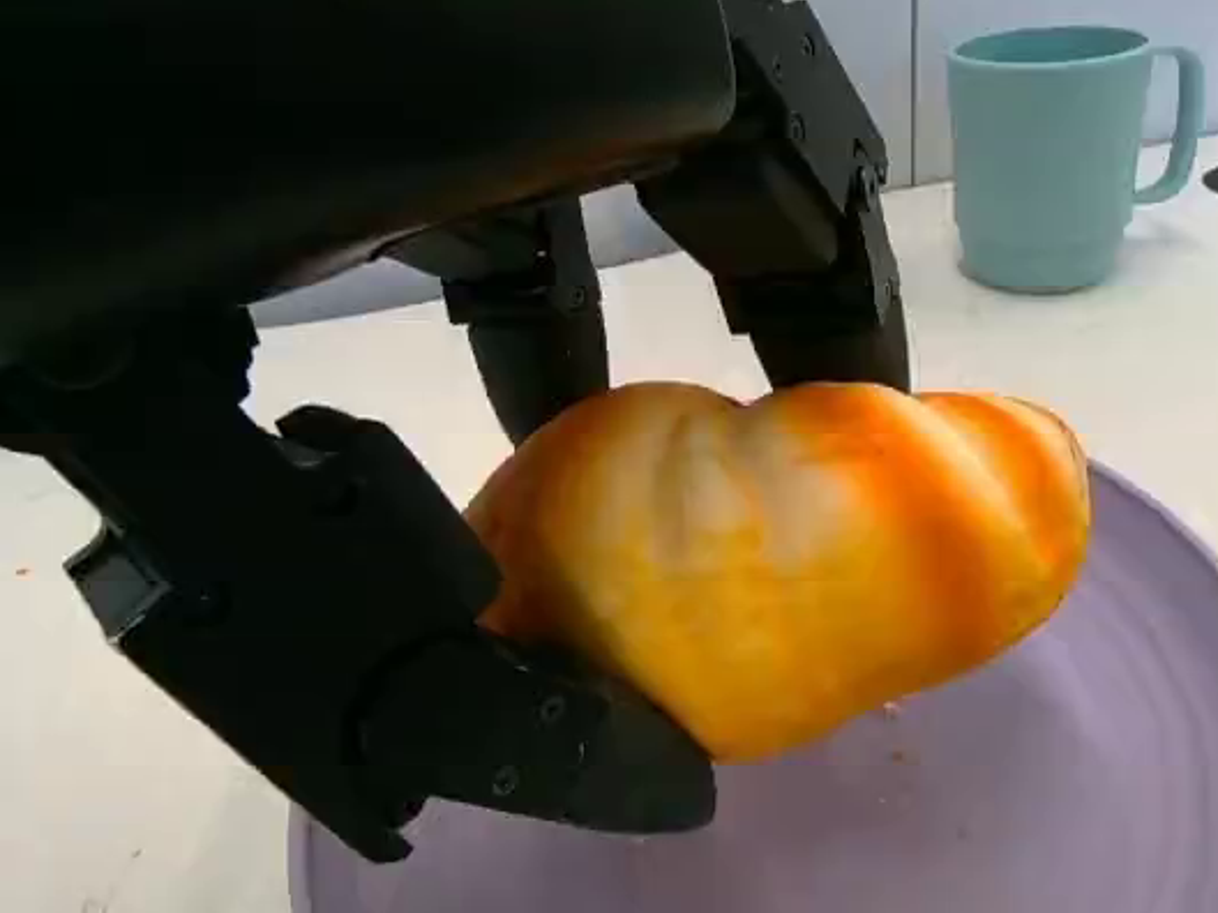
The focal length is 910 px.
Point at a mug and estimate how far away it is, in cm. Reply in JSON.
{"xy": [1046, 100], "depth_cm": 33.3}
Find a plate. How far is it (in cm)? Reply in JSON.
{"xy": [1122, 768], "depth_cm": 18.6}
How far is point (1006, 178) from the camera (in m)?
0.359
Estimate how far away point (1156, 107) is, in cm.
51.8
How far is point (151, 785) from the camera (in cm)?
20.7
